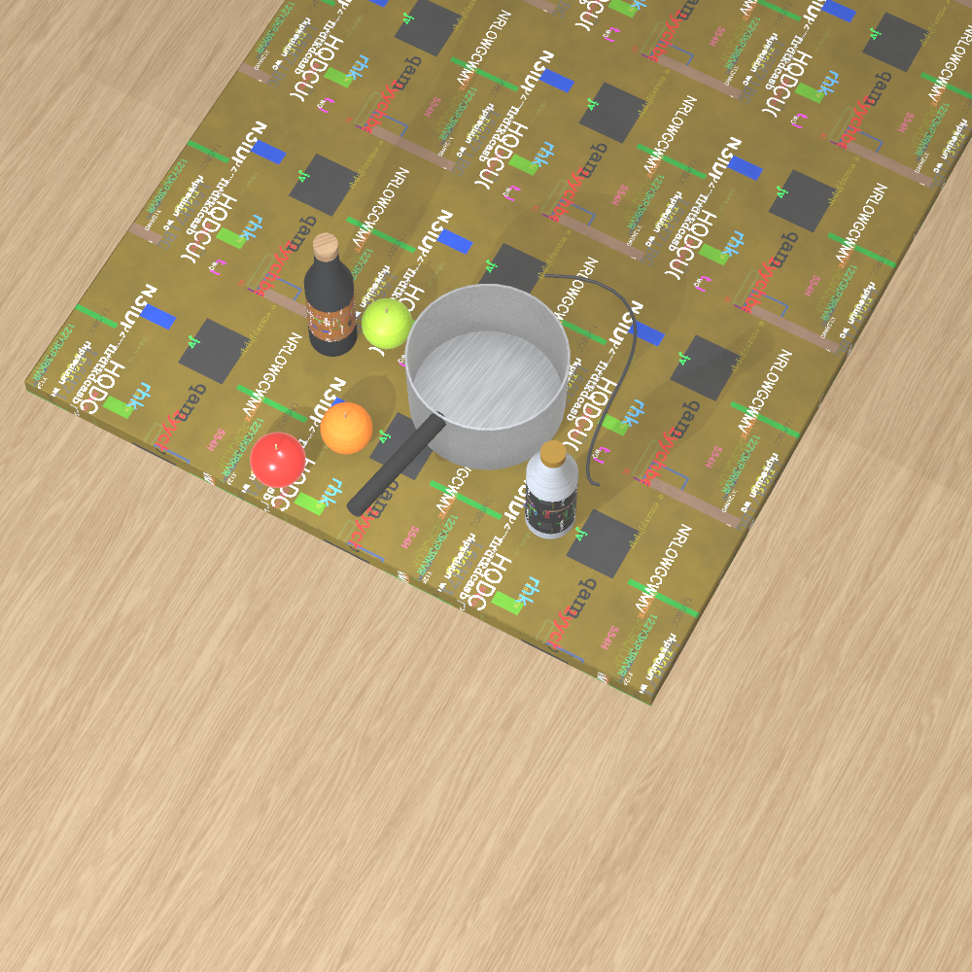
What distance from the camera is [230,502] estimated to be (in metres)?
4.93

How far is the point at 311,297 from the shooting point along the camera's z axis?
154.34 inches

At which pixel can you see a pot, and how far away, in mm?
(480, 382), 4022 mm

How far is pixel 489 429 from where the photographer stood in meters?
3.87

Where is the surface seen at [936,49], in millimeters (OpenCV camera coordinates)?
(588, -571, 4238)

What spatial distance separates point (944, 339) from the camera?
16.566ft

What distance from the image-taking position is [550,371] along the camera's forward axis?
4029mm

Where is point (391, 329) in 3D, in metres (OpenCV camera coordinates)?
(-0.117, -0.193, 3.999)

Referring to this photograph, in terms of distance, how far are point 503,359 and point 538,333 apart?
0.06 m

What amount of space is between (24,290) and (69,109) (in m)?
0.34

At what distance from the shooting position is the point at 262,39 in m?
4.24

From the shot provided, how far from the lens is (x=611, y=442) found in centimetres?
399.2

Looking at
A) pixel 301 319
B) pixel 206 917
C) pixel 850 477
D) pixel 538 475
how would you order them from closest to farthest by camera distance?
pixel 538 475
pixel 301 319
pixel 206 917
pixel 850 477

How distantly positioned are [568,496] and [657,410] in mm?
231

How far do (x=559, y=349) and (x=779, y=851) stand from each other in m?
1.05

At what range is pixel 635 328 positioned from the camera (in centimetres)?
405.5

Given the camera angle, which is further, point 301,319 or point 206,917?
point 206,917

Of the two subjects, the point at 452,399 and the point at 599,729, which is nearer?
the point at 452,399
